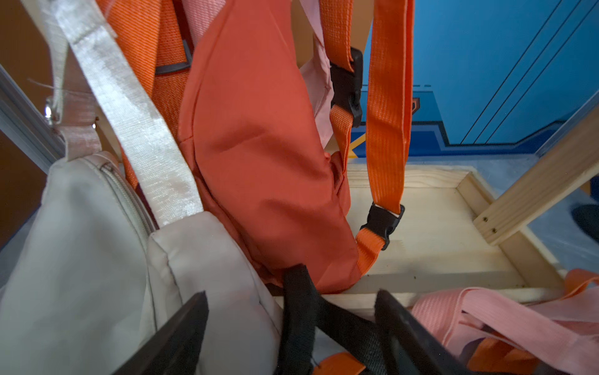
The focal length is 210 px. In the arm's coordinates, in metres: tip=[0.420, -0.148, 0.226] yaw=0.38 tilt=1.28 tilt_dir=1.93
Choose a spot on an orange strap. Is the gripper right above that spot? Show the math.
Orange strap: pixel (144, 25)
Spot straight below the gripper: (286, 342)
Gap right in the image ≈ -0.094 m
Gap up in the image ≈ 0.118 m
Image right, in the arm's axes = (cos(yaw), sin(yaw)) = (cos(0.38), sin(0.38)) = (0.929, 0.371)
Image up, in the arm's axes = (-sin(yaw), cos(yaw)) = (-0.371, 0.929)
Move = gap right × image right + gap up × image up = -0.094 × (0.929, 0.371) + 0.118 × (-0.371, 0.929) = (-0.131, 0.075) m
Goal = tip + move = (0.420, -0.148) + (-0.131, 0.075) = (0.289, -0.073) m
Length of the move = √((-0.131)² + 0.075²) = 0.151 m
Lined up (within 0.02 m)? 0.151 ≥ 0.02, so no
